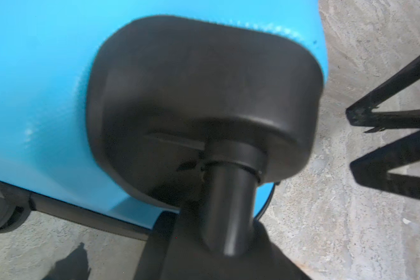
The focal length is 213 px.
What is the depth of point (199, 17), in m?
0.072
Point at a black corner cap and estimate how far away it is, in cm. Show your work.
Location: (197, 91)
Opposite edges: (86, 96), (313, 137)
Span in pixels = sqrt((313 - 86)**2 + (137 - 96)**2) = 231 px
Actual span ~ 7.1 cm
Depth = focal length * actual span / span in pixels = 213 * 7.1 / 231 = 6.5 cm
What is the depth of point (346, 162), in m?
0.255
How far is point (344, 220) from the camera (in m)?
0.228
